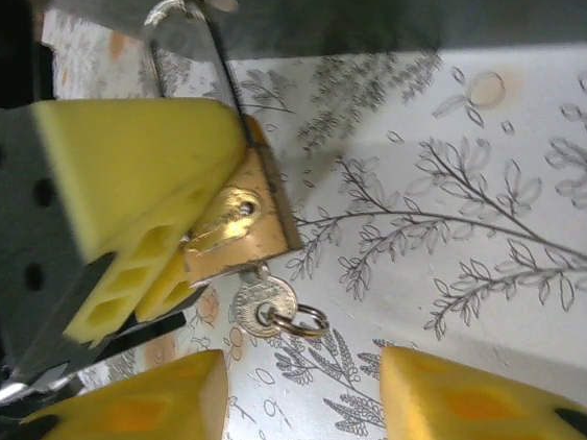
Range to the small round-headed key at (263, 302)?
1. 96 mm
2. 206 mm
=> 1
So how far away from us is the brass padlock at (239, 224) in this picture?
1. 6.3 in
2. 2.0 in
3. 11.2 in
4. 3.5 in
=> 4
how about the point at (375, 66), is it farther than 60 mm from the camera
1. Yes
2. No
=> 1
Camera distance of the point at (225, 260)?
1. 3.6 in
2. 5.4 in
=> 1
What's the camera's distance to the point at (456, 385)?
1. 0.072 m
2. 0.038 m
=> 1
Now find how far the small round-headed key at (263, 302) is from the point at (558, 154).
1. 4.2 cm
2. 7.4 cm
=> 2
